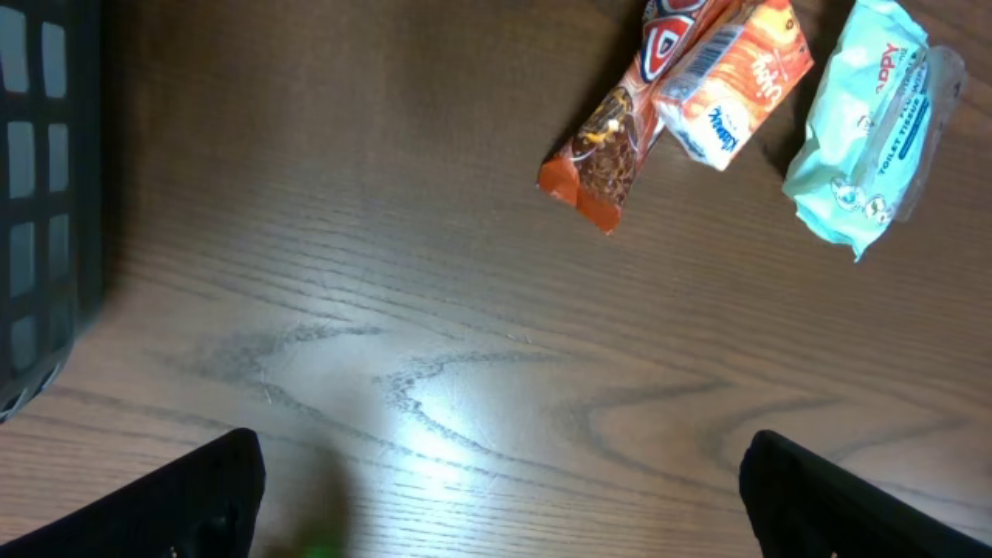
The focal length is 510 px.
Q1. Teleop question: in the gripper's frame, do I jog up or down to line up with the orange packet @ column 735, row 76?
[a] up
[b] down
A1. a

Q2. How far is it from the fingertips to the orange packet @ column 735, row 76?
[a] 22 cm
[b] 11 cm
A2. a

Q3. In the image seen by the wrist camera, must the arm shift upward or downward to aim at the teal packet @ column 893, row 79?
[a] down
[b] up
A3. b

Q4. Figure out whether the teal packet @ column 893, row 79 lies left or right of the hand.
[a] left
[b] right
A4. b

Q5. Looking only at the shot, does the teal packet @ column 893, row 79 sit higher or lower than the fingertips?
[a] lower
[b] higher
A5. b

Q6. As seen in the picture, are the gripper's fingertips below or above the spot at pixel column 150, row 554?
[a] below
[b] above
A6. b

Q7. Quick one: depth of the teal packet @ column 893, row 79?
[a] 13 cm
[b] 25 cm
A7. b

